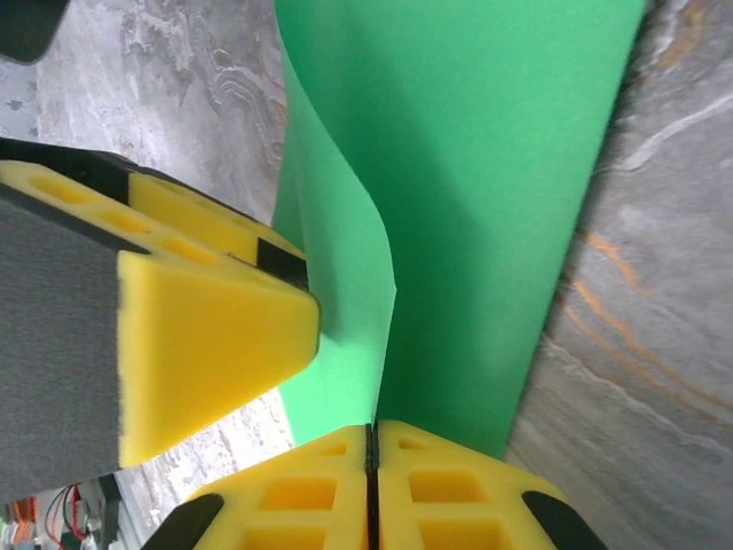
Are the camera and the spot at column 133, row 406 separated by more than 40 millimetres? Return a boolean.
True
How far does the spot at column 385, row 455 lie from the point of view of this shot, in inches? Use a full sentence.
Relative to the camera, the spot at column 385, row 455 sits at a depth of 2.9 inches.
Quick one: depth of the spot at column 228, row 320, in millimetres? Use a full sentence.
The spot at column 228, row 320 is at a depth of 78 millimetres.
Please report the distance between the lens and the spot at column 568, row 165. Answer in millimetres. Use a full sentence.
In camera coordinates, the spot at column 568, row 165 has a depth of 72 millimetres.
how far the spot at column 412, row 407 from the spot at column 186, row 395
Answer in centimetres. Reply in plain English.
Straight-line distance, the spot at column 412, row 407 to the spot at column 186, row 395: 4.9 centimetres.
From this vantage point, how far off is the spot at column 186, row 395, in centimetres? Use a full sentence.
The distance from the camera to the spot at column 186, row 395 is 7.5 centimetres.
